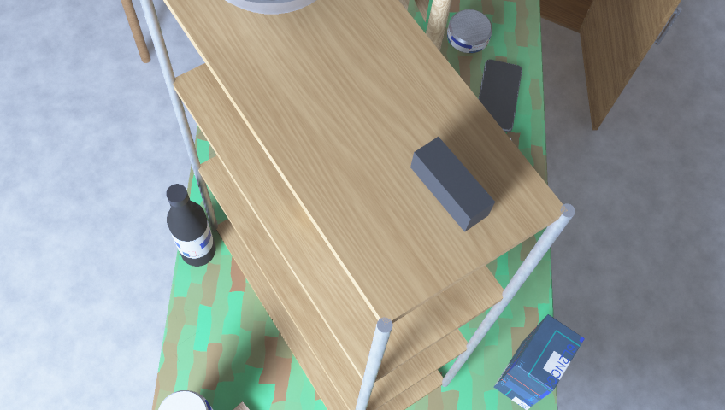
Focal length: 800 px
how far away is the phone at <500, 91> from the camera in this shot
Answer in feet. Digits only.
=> 5.0
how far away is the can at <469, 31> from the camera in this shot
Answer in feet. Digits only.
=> 5.1
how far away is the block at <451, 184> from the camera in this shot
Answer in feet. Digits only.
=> 2.1
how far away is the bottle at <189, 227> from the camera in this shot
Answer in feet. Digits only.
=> 4.0
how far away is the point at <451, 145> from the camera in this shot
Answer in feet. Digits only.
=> 2.2
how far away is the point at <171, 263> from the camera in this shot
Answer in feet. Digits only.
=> 7.2
